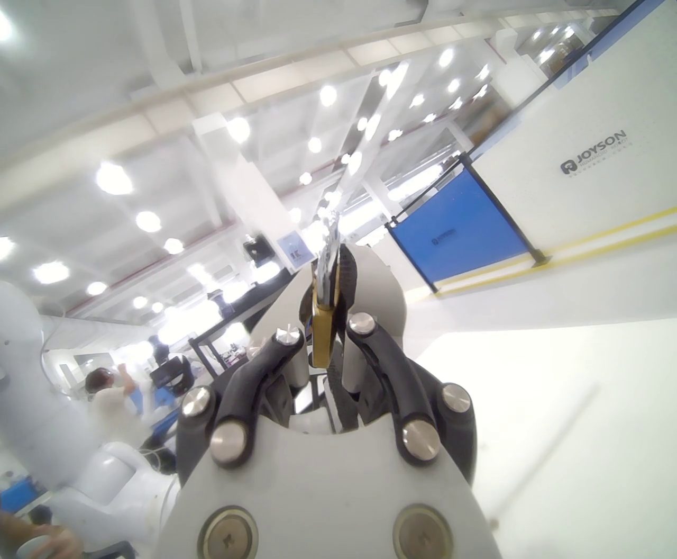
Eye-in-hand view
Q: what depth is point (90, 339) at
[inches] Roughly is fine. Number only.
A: 164
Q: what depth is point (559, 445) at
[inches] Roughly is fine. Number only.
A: 11
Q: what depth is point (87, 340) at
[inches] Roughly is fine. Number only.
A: 162
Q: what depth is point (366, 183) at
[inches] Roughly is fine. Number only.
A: 219
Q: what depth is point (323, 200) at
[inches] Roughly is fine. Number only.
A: 221
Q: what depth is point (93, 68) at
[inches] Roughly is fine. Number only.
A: 69
